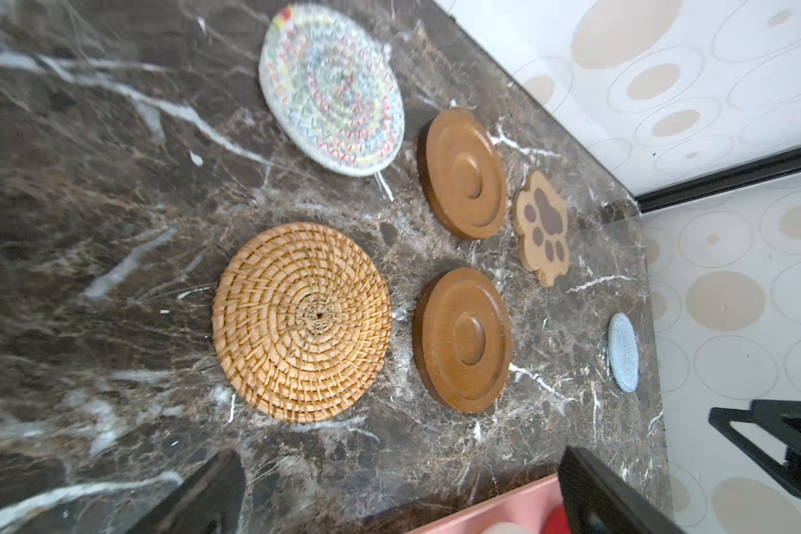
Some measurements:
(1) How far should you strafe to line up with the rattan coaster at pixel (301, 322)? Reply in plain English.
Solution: The side offset from the fingertips to the rattan coaster at pixel (301, 322) works out to 2.2 in to the left.
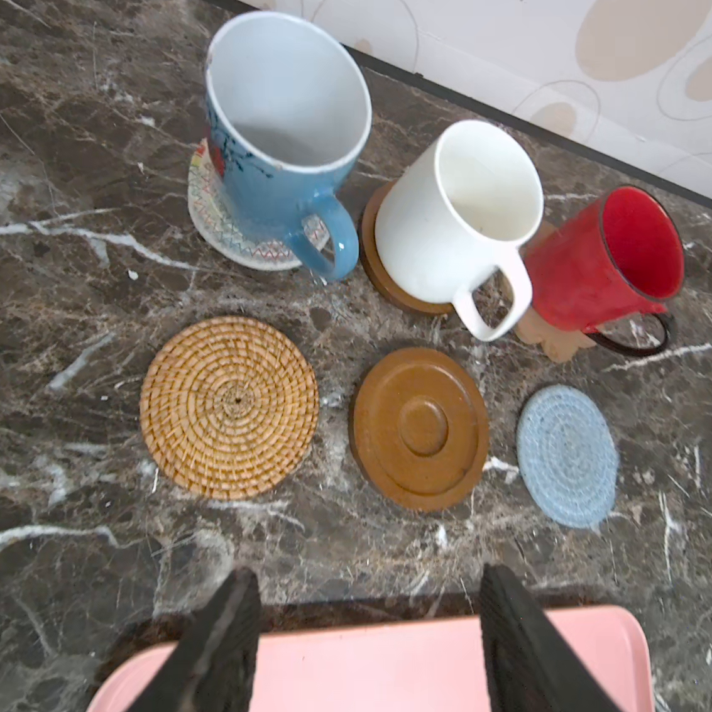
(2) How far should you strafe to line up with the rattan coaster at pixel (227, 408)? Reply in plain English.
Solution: The side offset from the fingertips to the rattan coaster at pixel (227, 408) works out to 3.3 in to the left.
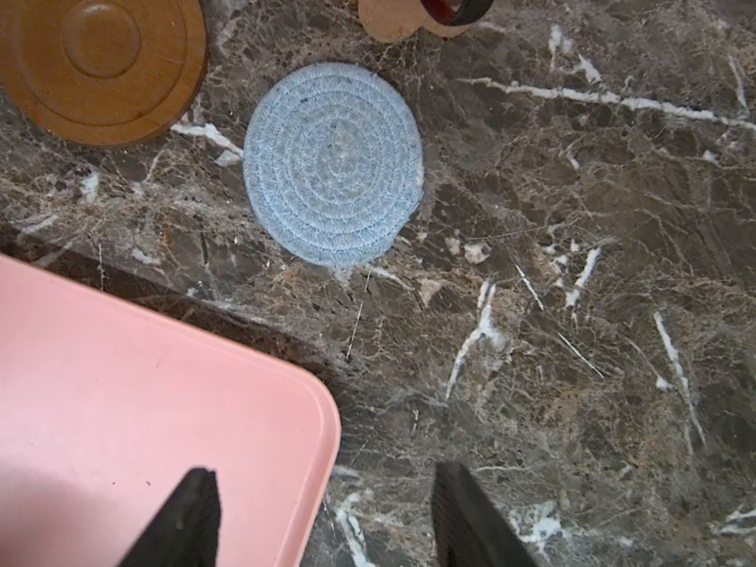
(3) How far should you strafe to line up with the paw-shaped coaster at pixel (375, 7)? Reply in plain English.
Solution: The side offset from the fingertips to the paw-shaped coaster at pixel (375, 7) works out to 1.2 in to the right.
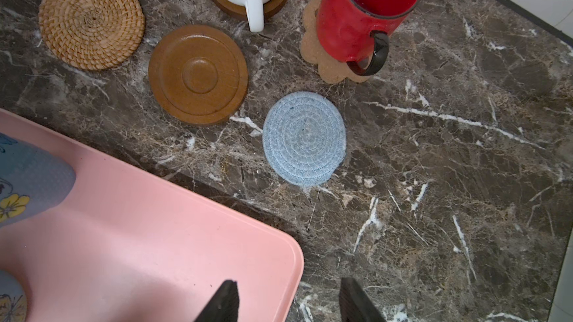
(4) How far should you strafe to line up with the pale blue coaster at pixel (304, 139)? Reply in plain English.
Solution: The side offset from the fingertips to the pale blue coaster at pixel (304, 139) works out to 0.8 in to the right.
